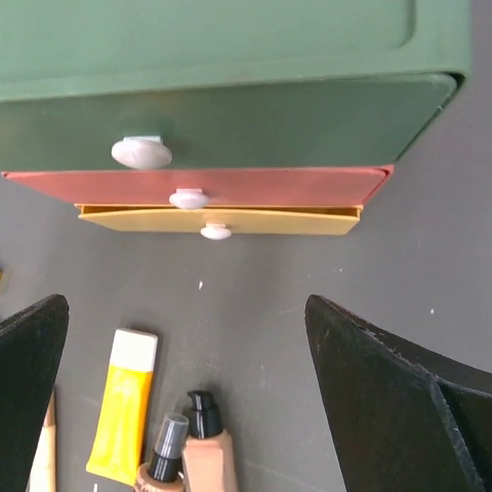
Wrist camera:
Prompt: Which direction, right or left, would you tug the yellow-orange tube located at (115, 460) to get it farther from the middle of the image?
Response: left

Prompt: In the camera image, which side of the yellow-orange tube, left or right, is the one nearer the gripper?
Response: right

